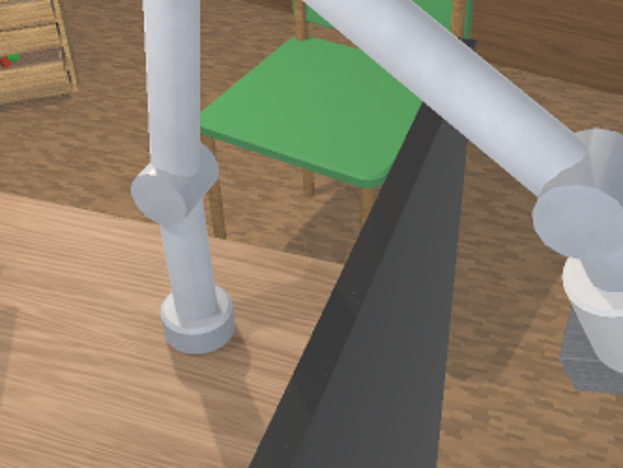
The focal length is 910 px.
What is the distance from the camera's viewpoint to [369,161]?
5.719ft

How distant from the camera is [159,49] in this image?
2.169 ft

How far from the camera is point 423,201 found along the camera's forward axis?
0.66 metres

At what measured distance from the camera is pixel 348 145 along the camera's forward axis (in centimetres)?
178.7

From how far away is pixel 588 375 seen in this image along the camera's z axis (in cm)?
65.4

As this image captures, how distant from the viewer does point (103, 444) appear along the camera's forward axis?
2.596 feet

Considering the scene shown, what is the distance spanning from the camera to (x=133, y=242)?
995mm

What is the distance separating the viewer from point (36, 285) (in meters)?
0.95
